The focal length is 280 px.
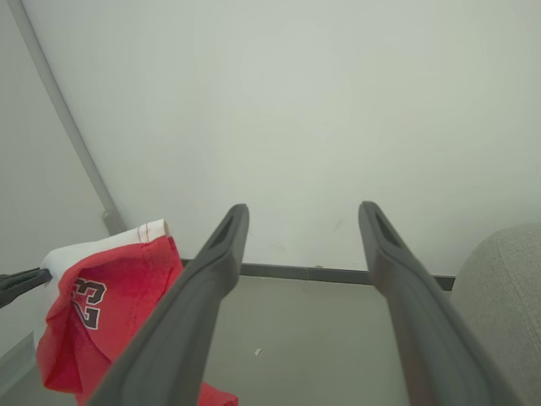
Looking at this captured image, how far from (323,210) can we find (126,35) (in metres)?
0.585

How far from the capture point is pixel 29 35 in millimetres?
673

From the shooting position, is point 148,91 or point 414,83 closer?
point 414,83

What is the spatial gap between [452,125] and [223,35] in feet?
1.528

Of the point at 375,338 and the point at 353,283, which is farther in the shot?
the point at 353,283

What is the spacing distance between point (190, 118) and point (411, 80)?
47.6 cm

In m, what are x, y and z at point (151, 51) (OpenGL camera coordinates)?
(-0.257, 0.330, -0.608)

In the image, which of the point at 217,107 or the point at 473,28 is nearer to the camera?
the point at 473,28

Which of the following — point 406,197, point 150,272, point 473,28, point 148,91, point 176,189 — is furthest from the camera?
point 176,189

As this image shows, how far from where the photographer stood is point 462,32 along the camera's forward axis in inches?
16.09

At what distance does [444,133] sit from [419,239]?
248 millimetres

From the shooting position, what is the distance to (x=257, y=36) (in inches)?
20.52

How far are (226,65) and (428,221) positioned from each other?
0.546 m

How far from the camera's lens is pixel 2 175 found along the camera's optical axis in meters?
0.652

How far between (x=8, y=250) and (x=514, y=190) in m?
1.107

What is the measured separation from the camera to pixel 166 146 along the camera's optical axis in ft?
2.385

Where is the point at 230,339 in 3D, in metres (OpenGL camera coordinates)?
(-0.097, -0.332, -0.680)

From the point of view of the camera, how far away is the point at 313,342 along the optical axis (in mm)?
627

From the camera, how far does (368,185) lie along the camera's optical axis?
595mm

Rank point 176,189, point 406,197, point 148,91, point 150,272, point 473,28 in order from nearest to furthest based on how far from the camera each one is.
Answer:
1. point 150,272
2. point 473,28
3. point 406,197
4. point 148,91
5. point 176,189

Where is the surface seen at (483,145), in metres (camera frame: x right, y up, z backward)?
(0.392, 0.105, -0.478)

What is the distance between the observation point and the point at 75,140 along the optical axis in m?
0.804

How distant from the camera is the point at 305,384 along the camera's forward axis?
1.800 feet
